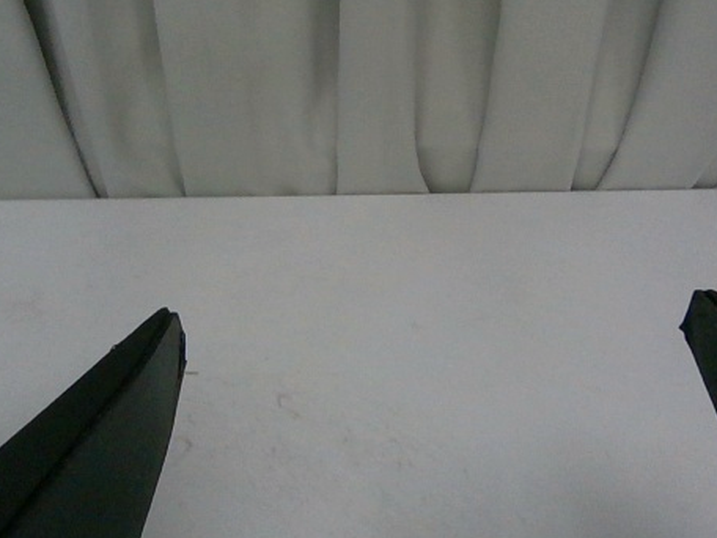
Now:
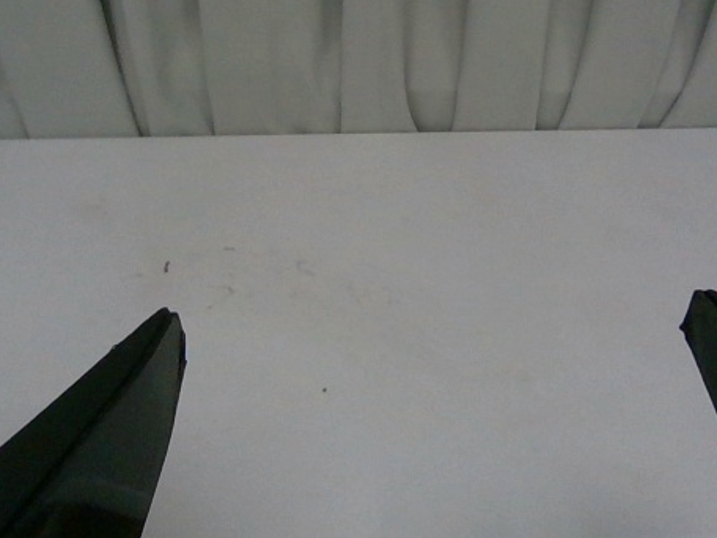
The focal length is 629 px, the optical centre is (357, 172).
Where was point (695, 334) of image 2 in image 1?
on the gripper
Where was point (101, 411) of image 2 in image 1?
on the gripper
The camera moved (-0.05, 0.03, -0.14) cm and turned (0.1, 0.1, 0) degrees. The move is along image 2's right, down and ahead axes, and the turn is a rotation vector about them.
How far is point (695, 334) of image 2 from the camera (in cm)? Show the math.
In image 1: it moves with the camera, so can't triangulate
Depth by eye ≈ 9.8 cm
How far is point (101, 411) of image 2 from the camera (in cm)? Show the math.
In image 1: it moves with the camera, so can't triangulate
Depth by eye ≈ 7.5 cm
